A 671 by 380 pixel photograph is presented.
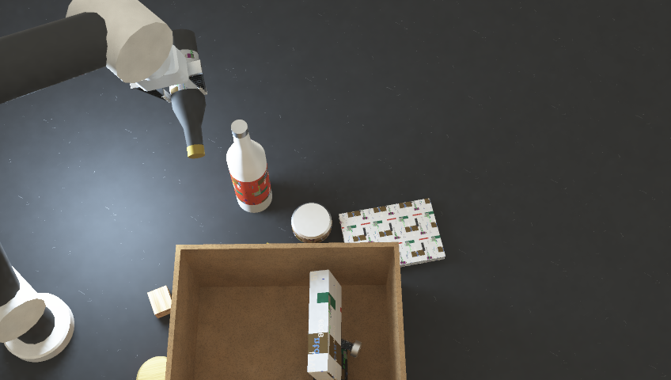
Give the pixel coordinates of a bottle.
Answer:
[248,170]

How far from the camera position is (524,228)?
1.580m

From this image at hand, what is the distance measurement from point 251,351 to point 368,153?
50.7 cm

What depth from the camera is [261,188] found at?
4.930 ft

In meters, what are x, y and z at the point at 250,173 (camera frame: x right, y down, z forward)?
(-0.164, -0.031, 1.428)

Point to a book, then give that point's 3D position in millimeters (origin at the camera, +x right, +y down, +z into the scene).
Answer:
[397,227], at (131, 80, 1563)

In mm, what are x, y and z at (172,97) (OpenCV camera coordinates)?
(-292, -165, 1319)

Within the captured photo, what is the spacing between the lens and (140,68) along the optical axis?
1.047 meters

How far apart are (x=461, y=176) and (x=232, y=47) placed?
24.86 inches

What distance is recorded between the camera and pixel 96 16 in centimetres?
100.0

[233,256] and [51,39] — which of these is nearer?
[51,39]

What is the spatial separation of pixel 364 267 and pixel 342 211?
0.672 ft

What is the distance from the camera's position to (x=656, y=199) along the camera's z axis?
5.284 ft

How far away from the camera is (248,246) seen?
4.346 feet

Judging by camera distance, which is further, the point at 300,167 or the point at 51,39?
the point at 300,167

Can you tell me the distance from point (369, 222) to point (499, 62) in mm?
529

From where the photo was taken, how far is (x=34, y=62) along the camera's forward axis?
0.933 meters

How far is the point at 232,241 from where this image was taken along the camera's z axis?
1565 millimetres

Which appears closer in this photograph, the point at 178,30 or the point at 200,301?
the point at 178,30
